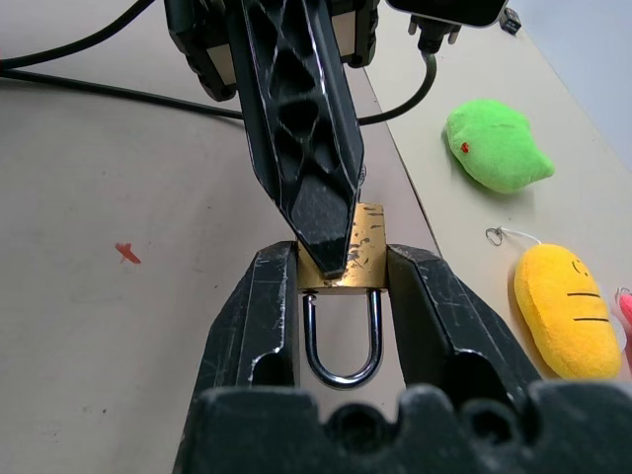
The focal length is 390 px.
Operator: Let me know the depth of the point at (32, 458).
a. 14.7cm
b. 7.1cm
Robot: a
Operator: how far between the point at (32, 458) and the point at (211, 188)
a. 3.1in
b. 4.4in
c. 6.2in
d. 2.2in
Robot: c
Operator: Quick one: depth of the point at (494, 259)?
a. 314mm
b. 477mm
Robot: a
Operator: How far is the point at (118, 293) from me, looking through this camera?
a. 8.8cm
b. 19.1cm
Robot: b
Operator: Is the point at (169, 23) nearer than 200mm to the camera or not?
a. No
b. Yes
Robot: b
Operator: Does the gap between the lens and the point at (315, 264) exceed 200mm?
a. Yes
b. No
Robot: b
